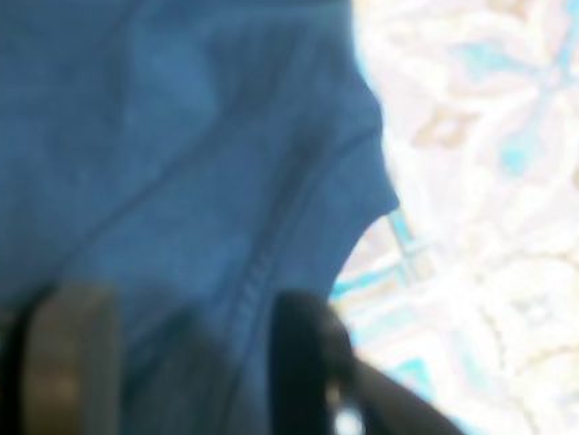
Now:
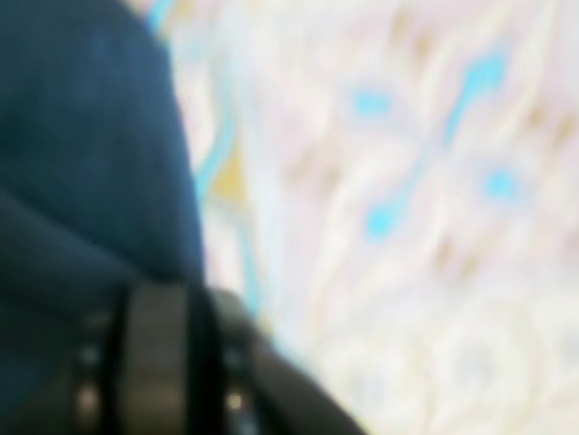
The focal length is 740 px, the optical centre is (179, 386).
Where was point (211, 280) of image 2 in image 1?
[364, 241]
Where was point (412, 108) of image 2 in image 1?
[524, 51]
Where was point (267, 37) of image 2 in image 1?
[376, 28]
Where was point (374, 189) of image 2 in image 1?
[503, 129]
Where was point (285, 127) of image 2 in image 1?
[407, 97]
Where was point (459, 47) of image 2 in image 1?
out of view
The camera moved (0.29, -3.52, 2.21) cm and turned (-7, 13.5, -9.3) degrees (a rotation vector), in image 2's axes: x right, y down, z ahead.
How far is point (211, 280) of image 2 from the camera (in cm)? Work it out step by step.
Match in image 1: (364, 241)
Lens distortion: small
Corrected for the turn = (364, 241) rotated by (7, -13.5, 9.3) degrees = (217, 169)
Disparity in y = 169 − 280 = -111 px
Pixels from centre = 169 − 386 = -217 px
Depth = (focal length × move down − pixels from centre × move ahead) / disparity = (740 × (-3.52) − (-217) × 2.21) / (-111) = (-2604.8 − (-479.57)) / (-111) = -2125.23 / (-111) = 19.1 cm
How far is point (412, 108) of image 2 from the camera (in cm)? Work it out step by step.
Match in image 1: (524, 51)
Lens distortion: small
Corrected for the turn = (524, 51) rotated by (7, -13.5, 9.3) degrees = (397, 17)
Disparity in y = 17 − 108 = -91 px
Pixels from centre = 17 − 386 = -369 px
Depth = (focal length × move down − pixels from centre × move ahead) / disparity = (740 × (-3.52) − (-369) × 2.21) / (-91) = (-2604.8 − (-815.49)) / (-91) = -1789.31 / (-91) = 19.7 cm
